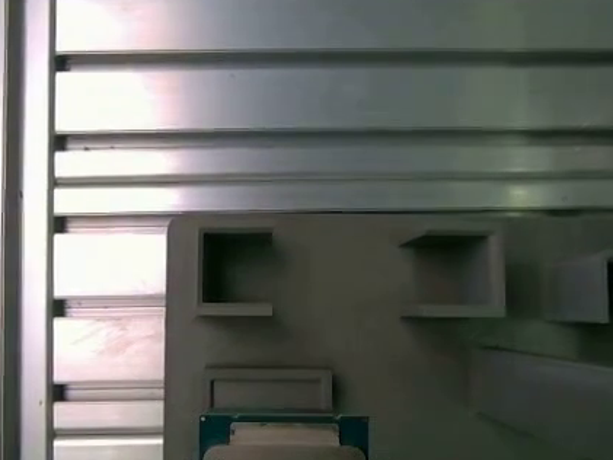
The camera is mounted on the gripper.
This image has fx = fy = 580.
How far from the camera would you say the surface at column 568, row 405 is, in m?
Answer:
About 0.197 metres
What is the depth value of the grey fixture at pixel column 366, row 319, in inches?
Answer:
About 10.7 inches
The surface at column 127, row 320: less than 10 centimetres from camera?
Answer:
No
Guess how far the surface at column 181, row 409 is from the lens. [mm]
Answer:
About 256 millimetres
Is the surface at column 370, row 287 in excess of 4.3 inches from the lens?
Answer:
Yes
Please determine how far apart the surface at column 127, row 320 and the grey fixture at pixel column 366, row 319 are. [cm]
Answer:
About 11.2 centimetres
